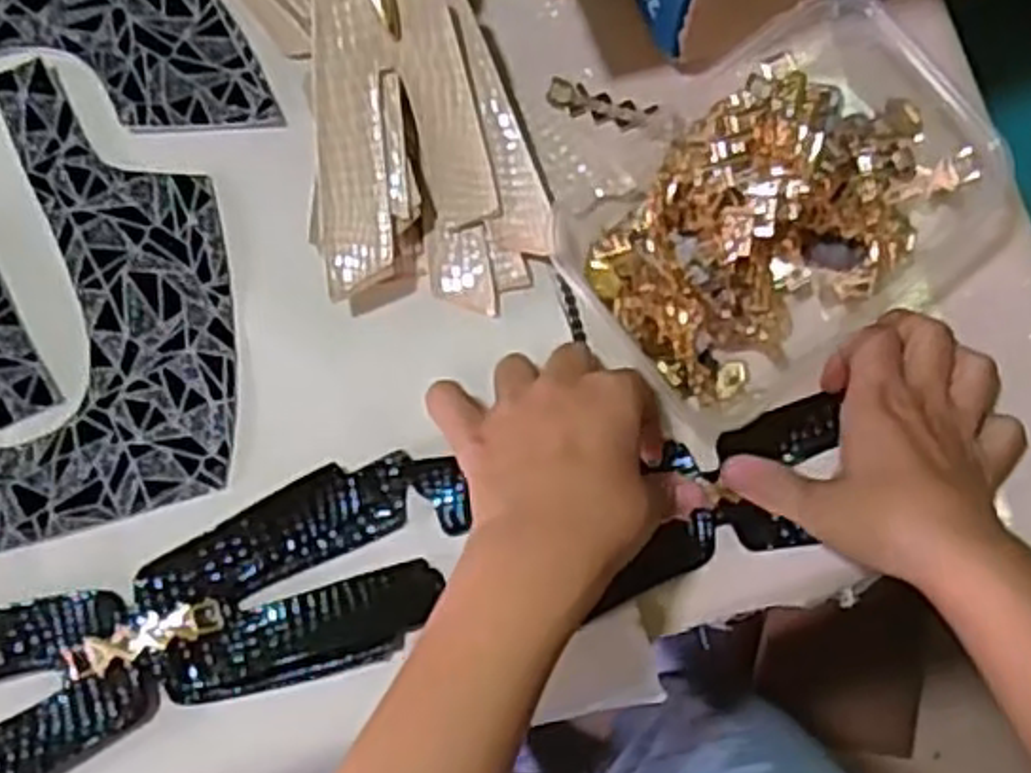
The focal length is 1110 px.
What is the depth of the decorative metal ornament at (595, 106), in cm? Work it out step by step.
Edge pixels: (546, 91), (649, 121)
True size ≈ 4.8 cm
Size in pixels = sqrt((649 - 546)^2 + (121 - 91)^2) = 107 px
Distance = focal length * true size / size in pixels = 1110 * 4.8 / 107 = 49.8 cm
